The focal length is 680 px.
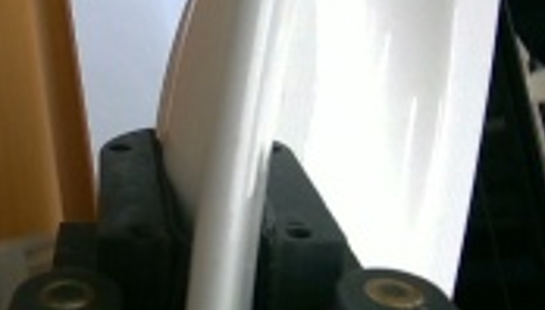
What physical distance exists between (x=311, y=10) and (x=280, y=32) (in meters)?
0.100

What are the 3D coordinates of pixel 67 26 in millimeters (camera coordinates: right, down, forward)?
(-81, -51, 260)

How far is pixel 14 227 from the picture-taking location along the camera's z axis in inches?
8.78

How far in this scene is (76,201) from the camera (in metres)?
0.250

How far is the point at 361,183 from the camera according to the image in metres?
0.195

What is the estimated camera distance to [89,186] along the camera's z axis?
0.831 feet

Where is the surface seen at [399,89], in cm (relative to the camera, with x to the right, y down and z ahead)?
(3.3, -1.8, 19.7)

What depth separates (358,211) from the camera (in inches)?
7.74

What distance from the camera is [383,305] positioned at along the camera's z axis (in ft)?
0.242

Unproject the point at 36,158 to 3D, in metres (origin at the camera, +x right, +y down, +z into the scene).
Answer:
(-0.087, 0.001, 0.240)

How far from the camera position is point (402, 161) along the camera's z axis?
0.202 metres

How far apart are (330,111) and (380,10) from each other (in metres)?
0.030

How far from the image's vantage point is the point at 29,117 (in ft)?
0.792

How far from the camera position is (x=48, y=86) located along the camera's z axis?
0.254m

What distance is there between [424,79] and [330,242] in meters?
0.131
